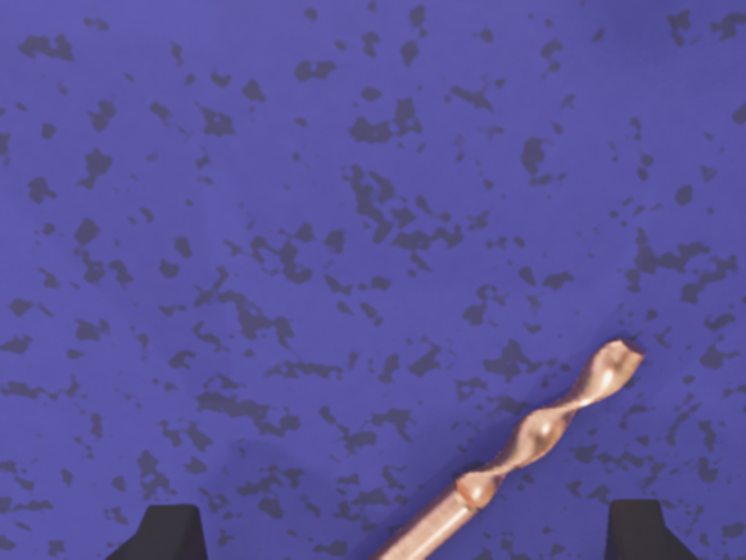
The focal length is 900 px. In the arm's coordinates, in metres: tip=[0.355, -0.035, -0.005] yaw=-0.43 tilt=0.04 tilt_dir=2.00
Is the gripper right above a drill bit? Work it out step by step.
Drill bit: pixel (515, 453)
Going straight down, the gripper lands at: (418, 448)
Offset right in the picture ≈ 0.016 m
Offset up in the picture ≈ 0.004 m
Picture right, in the arm's axes = (cos(yaw), sin(yaw)) = (cos(-0.43), sin(-0.43)) = (0.909, -0.417)
Picture up, in the arm's axes = (-sin(yaw), cos(yaw)) = (0.417, 0.909)
Move = offset right × picture right + offset up × picture up = 0.016 × (0.909, -0.417) + 0.004 × (0.417, 0.909) = (0.016, -0.003) m
New position = tip + move = (0.355, -0.035) + (0.016, -0.003) = (0.371, -0.038) m
Distance to move = √(0.016² + (-0.003)²) = 0.016 m
Lined up (within 0.02 m)? 0.016 < 0.02, so yes
